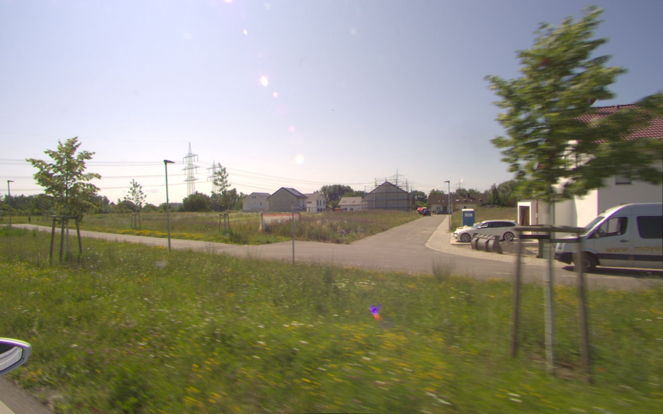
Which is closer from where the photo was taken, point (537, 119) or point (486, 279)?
point (537, 119)

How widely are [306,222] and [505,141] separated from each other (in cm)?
2388

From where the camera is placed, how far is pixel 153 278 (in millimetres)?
9301

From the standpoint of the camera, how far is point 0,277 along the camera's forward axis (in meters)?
7.13

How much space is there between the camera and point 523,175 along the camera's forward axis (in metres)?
4.34

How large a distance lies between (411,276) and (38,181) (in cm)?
1290

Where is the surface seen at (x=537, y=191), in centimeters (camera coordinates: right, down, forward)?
(240, -25, 395)

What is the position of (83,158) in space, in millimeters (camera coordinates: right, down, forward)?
(-8727, -1862, 11892)

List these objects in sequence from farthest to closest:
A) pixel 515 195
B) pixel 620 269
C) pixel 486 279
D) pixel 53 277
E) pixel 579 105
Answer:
pixel 620 269 > pixel 486 279 > pixel 53 277 > pixel 515 195 > pixel 579 105

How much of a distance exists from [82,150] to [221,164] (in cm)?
1520

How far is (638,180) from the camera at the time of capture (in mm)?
3237

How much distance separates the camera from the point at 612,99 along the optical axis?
350cm

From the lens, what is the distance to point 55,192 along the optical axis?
11.4m

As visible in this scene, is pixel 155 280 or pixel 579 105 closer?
pixel 579 105

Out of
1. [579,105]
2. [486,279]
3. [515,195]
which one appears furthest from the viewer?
[486,279]

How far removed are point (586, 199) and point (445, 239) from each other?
24.1 m

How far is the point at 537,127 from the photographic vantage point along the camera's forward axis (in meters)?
4.02

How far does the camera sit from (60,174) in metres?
10.8

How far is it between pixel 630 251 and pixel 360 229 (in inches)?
845

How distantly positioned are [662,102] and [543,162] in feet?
4.05

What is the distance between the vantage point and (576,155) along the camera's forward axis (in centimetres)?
410

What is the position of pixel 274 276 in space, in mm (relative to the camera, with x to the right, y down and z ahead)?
(-1539, 1615, 9075)

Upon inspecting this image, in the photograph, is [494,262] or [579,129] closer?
[579,129]
